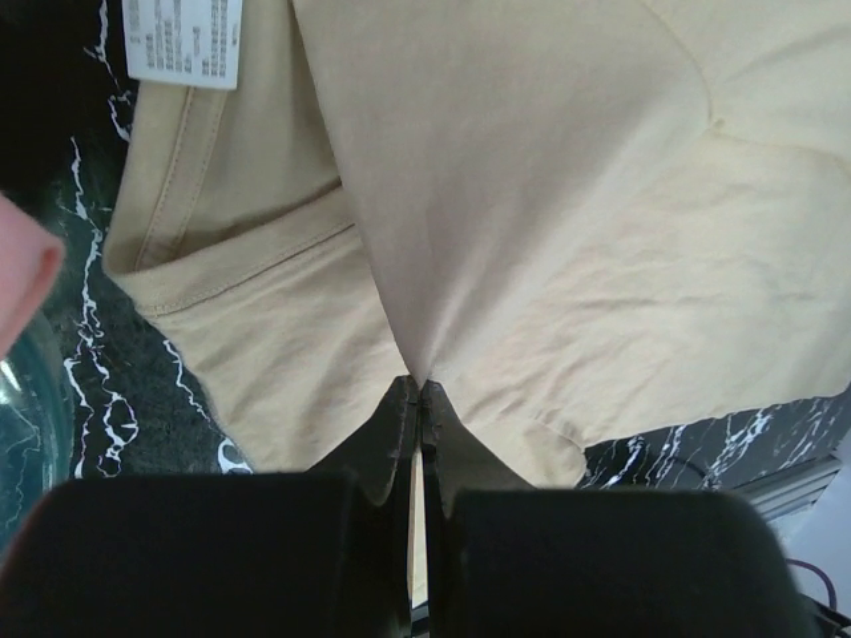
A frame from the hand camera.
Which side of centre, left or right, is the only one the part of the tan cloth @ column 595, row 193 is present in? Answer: Right.
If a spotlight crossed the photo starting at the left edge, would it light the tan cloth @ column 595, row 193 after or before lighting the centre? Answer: After.
